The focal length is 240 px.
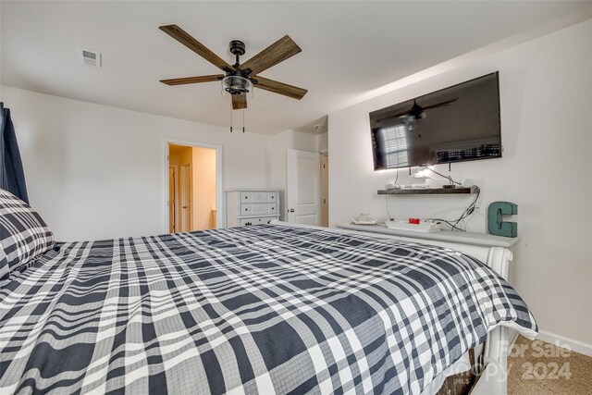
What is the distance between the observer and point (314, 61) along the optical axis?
2.28 metres

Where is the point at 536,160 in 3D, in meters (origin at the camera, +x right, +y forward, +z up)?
(2.02, 1.98, 0.31)

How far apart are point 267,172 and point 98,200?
273 centimetres

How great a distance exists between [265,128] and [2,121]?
124 inches

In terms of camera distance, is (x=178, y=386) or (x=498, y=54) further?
(x=498, y=54)

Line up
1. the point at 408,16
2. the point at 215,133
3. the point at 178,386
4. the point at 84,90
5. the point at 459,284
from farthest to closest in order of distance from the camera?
the point at 215,133, the point at 84,90, the point at 408,16, the point at 459,284, the point at 178,386

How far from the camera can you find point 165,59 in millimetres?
2203

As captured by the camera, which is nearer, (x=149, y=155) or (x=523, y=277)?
(x=523, y=277)

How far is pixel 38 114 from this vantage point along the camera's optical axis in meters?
2.86

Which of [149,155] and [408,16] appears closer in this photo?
[408,16]

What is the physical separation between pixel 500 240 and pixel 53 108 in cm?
500

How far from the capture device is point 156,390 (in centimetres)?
41

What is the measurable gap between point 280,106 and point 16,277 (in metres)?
3.03

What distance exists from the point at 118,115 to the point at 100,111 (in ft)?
0.66

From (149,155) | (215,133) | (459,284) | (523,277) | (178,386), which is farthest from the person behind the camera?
(215,133)

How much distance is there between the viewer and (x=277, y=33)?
1902 mm

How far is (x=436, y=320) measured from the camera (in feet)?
2.82

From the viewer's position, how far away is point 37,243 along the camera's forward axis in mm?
1217

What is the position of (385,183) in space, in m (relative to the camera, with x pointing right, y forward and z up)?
(1.15, 3.03, 0.18)

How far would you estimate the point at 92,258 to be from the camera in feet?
4.11

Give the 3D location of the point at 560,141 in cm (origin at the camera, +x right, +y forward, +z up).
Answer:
(209, 187, 44)

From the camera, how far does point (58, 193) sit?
2959 mm

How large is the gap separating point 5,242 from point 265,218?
3.40 m
